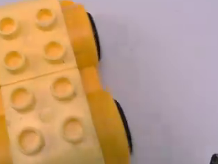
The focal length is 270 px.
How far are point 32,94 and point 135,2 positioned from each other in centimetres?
9.6

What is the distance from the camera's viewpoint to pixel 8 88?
10.0 centimetres

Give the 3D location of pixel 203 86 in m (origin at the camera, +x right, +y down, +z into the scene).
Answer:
(0.049, 0.002, 0.149)

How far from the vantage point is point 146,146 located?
136 mm

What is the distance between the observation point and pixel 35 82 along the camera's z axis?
10.2 centimetres

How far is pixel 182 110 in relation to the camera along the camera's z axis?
0.143m

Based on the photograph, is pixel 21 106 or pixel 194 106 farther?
pixel 194 106

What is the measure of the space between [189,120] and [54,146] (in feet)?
0.248

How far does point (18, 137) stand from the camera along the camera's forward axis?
0.092 m

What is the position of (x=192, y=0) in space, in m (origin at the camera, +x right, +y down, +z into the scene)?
(0.049, -0.048, 0.167)

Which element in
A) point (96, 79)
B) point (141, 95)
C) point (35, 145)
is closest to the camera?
point (35, 145)

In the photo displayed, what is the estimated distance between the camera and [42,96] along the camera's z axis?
0.329 ft

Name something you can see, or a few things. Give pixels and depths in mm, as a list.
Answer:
- car (51, 131): 96 mm

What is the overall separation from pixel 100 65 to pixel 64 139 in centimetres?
6.2

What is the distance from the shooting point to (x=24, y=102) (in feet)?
0.321

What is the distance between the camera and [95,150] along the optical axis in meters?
0.096

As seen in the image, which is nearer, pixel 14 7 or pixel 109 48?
pixel 14 7

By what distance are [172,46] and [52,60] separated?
78mm
